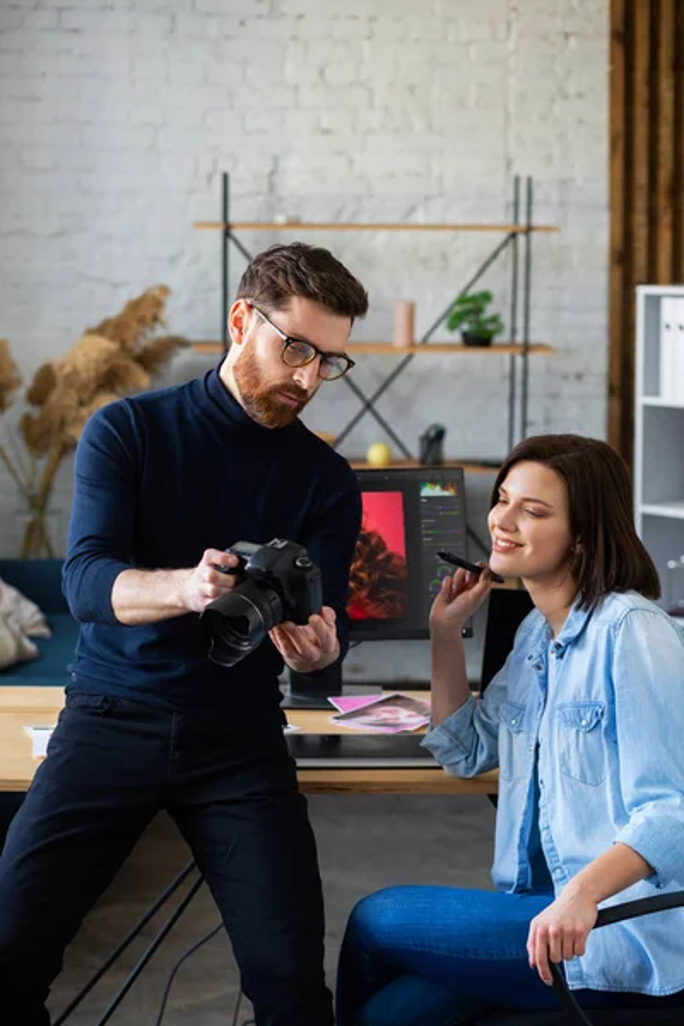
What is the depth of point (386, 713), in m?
2.719
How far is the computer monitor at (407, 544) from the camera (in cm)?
307.4
